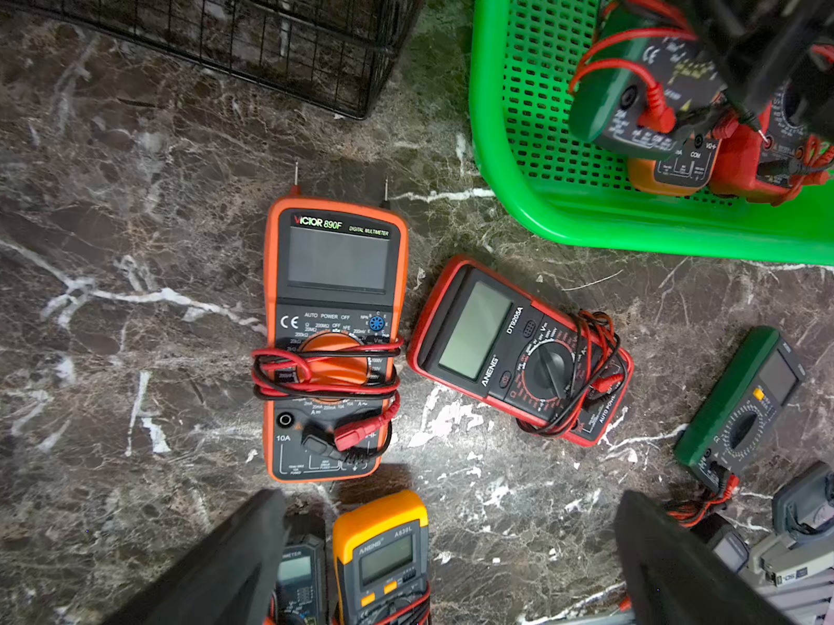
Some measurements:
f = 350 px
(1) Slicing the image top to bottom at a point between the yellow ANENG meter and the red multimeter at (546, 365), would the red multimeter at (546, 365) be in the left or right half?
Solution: right
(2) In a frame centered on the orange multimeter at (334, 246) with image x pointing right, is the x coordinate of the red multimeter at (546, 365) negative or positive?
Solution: positive
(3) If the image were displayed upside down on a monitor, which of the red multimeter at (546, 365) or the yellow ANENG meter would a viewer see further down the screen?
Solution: the red multimeter
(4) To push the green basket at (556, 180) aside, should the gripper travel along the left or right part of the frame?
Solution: right
